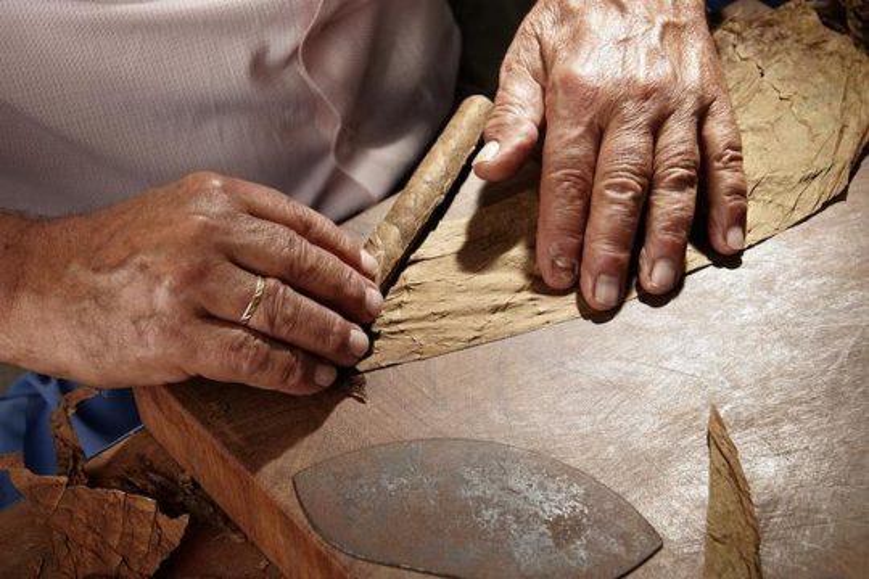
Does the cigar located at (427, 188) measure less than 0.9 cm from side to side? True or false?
False
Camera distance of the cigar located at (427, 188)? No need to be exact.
68 cm
